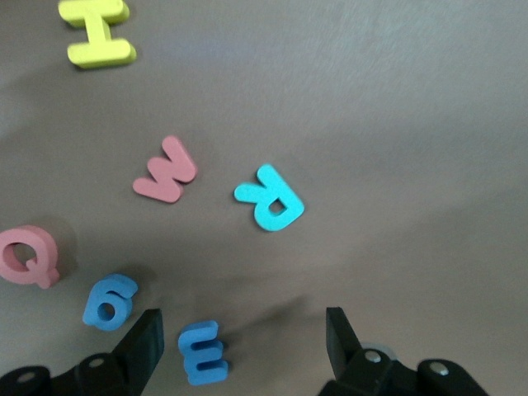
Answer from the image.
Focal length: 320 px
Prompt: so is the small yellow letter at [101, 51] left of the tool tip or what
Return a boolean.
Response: True

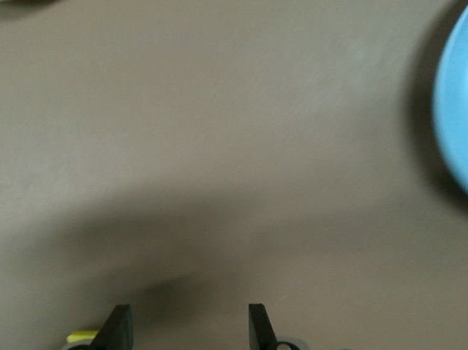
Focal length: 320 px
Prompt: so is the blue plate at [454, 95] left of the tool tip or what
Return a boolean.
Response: False

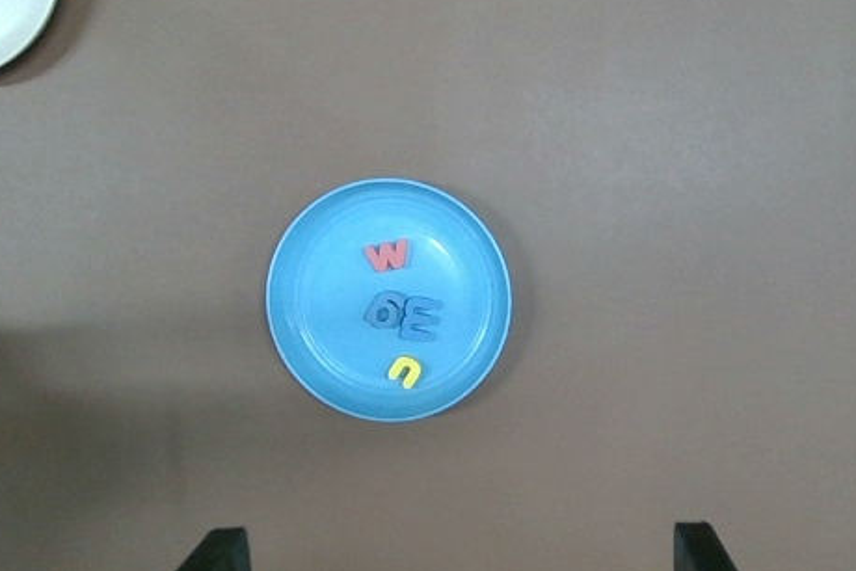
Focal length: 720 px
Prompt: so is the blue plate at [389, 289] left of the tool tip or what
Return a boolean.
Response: True

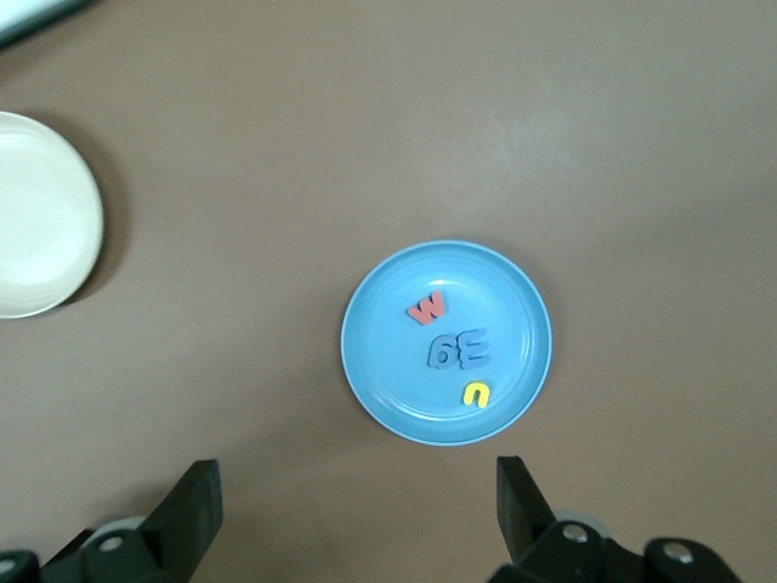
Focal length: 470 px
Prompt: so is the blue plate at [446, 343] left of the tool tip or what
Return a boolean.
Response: False

